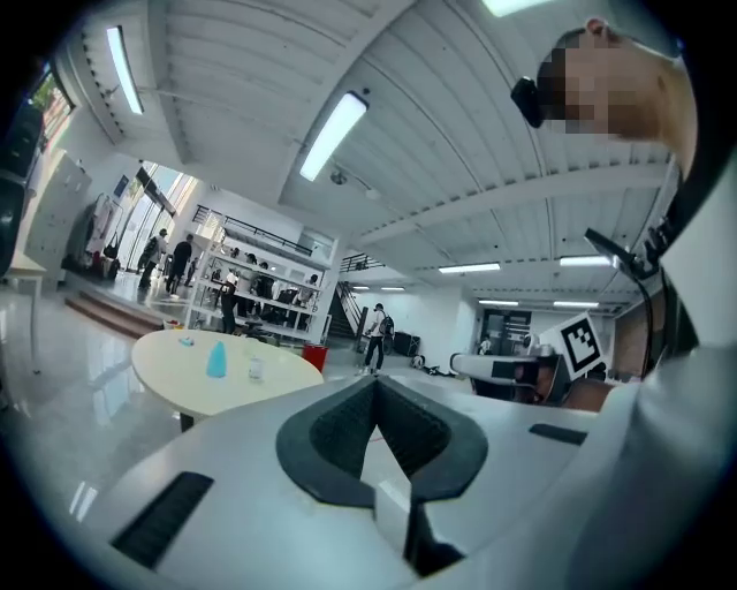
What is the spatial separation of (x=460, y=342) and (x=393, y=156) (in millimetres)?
5170

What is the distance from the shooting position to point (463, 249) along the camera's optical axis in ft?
10.241

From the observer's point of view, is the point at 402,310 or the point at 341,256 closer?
the point at 341,256

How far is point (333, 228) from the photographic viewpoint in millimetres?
3387

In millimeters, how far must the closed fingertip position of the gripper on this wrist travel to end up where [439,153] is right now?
2092

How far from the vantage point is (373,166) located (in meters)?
1.831

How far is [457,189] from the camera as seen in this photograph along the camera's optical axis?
1824mm

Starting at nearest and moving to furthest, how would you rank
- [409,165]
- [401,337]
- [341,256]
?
[409,165] < [341,256] < [401,337]

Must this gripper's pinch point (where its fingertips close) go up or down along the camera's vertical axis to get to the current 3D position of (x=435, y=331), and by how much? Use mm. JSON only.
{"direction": "down", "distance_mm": 1148}

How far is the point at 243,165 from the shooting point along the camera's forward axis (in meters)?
1.987

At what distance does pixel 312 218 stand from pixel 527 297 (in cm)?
589.1

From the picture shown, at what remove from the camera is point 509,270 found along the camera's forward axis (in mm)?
3249

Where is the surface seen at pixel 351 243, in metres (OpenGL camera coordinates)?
(-0.456, 1.090, -3.775)

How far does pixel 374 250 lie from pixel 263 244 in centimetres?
242.2

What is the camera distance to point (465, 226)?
2462mm

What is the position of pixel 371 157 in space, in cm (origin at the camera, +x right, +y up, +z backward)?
(-1.1, 155.4, -170.1)

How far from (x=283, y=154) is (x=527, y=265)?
14.995ft

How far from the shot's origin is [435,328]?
5160 mm

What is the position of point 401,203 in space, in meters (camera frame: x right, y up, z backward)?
(0.431, 1.326, -2.400)

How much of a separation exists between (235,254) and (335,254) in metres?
1.806

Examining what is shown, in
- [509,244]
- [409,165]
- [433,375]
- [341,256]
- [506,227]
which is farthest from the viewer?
[433,375]

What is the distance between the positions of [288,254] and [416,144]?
2.378 meters

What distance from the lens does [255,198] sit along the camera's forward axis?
2.515 metres

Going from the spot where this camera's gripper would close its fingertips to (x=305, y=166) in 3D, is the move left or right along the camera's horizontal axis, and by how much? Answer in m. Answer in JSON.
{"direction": "left", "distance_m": 0.722}

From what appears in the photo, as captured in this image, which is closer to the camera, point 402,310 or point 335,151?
point 335,151

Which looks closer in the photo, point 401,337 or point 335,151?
point 335,151

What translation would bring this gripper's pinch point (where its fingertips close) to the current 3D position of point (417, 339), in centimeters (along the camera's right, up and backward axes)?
(144.5, -145.7, -528.3)
